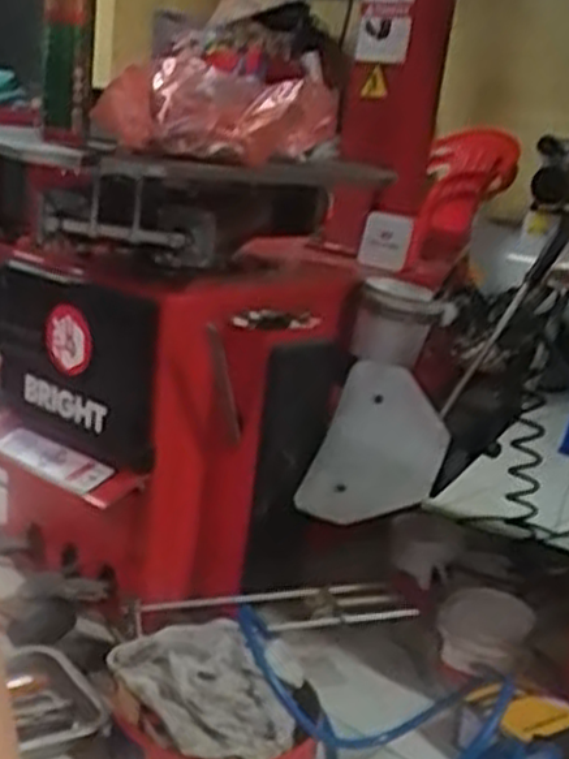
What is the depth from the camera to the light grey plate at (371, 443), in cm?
133.1
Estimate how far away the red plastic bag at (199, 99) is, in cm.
119.2
